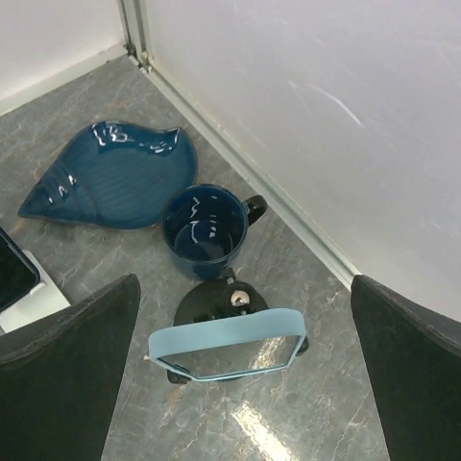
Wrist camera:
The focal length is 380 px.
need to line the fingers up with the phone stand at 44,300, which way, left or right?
left
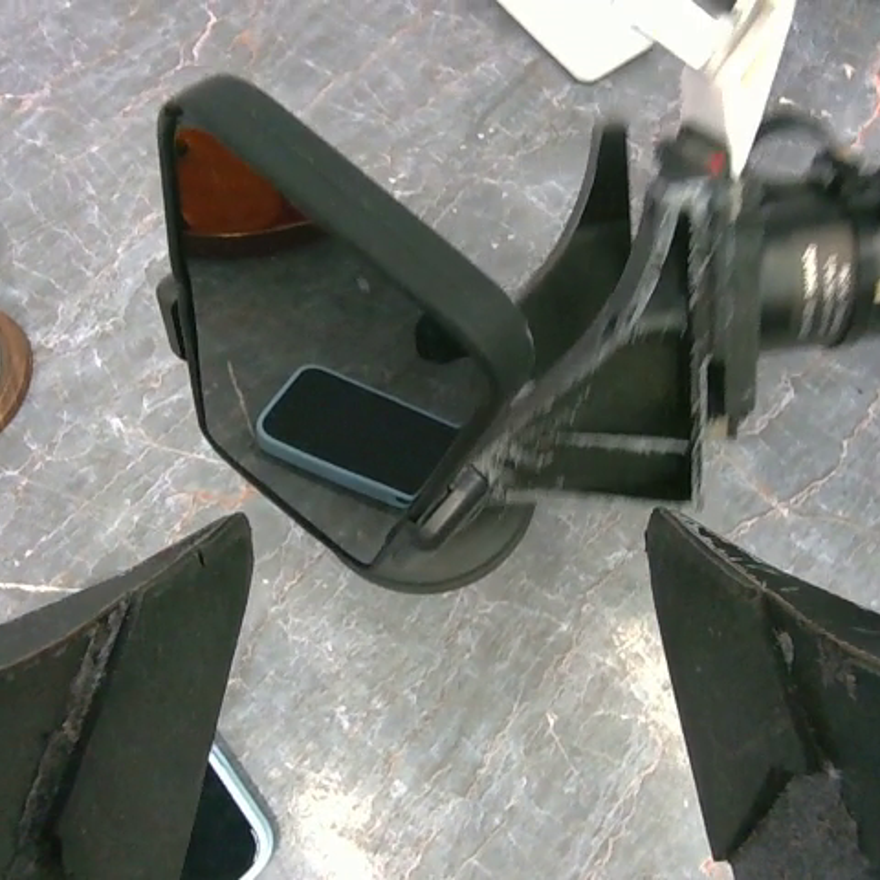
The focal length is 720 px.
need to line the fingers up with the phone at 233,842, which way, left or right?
left
